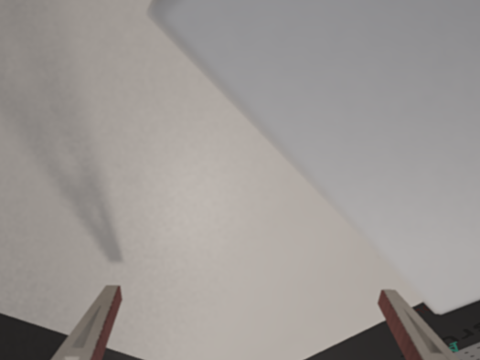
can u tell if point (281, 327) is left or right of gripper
Should be right.
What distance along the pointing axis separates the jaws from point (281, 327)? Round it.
Looks like 2 centimeters.
